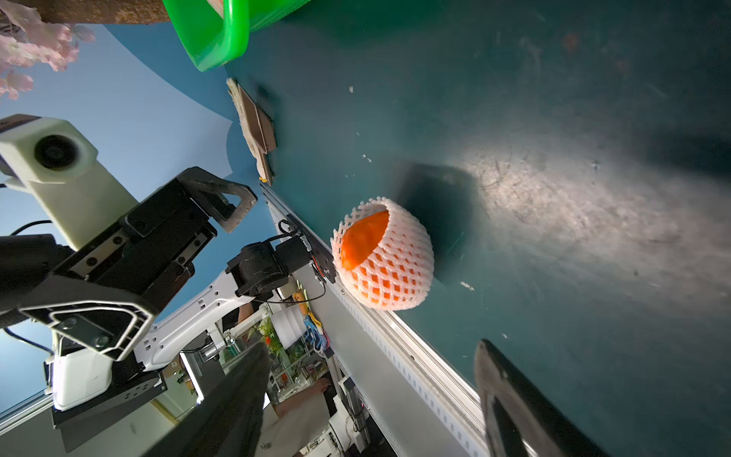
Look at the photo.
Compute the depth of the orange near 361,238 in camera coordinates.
Depth: 205 millimeters.
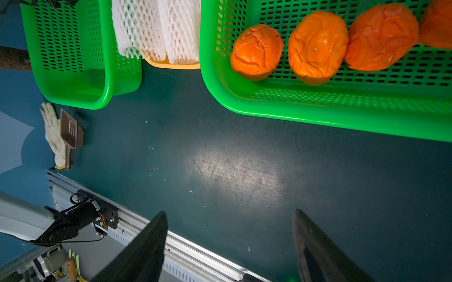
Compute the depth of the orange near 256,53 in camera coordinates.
Depth: 197 millimeters.
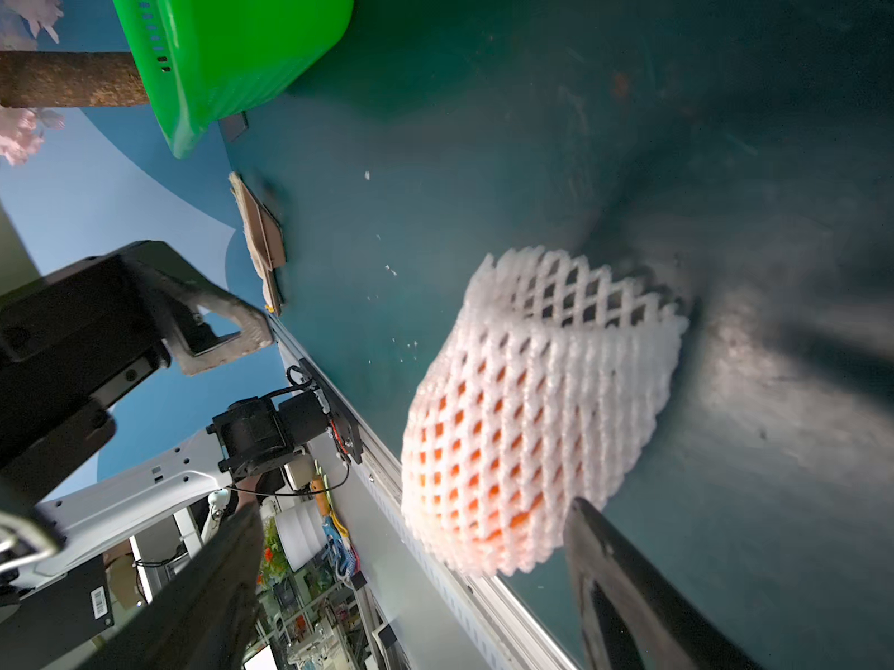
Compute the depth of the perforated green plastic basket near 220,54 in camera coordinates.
Depth: 156 millimeters.
